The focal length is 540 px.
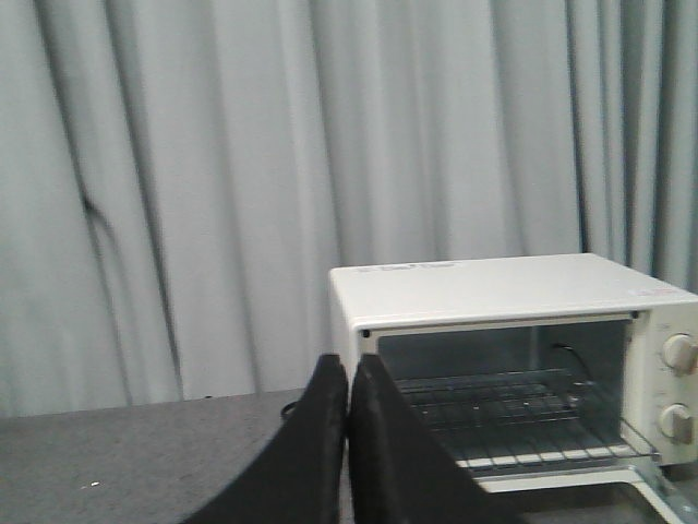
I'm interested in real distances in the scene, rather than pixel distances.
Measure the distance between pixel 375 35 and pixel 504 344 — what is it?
44.2 cm

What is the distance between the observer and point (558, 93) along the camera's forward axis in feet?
2.58

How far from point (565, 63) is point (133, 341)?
2.400ft

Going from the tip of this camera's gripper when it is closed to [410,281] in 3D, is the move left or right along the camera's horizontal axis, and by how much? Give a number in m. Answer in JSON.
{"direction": "right", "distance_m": 0.070}

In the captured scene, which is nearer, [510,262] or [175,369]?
[510,262]

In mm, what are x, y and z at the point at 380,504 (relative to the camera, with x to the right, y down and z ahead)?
(4, 32, 66)

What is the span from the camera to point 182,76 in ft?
2.33

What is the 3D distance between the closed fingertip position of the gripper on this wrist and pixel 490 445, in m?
0.52

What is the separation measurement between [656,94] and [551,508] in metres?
0.59

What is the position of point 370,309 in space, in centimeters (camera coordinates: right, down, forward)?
(2.0, 6.8, 52.4)

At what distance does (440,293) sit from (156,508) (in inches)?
14.46

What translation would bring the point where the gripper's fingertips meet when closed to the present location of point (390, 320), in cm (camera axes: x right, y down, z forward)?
(3.9, 4.1, 37.8)

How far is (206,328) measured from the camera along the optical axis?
766mm

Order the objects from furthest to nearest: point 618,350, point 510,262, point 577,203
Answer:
point 577,203 > point 510,262 > point 618,350

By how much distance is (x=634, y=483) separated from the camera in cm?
52.0

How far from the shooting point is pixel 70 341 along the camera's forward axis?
74.1 cm

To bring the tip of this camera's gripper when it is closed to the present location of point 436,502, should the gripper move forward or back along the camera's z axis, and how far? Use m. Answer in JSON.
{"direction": "back", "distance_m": 0.052}

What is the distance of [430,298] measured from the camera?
21.69 inches

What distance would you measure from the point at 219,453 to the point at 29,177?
0.42m

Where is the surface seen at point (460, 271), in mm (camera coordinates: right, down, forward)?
(134, 38, 646)

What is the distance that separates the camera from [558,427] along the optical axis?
60.9 cm

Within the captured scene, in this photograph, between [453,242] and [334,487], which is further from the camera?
[453,242]

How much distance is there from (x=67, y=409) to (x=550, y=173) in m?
0.78

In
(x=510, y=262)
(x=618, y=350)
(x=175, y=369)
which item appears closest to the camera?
(x=618, y=350)

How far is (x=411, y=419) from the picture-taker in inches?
3.36

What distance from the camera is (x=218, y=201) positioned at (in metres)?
0.74

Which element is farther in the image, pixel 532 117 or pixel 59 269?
pixel 532 117
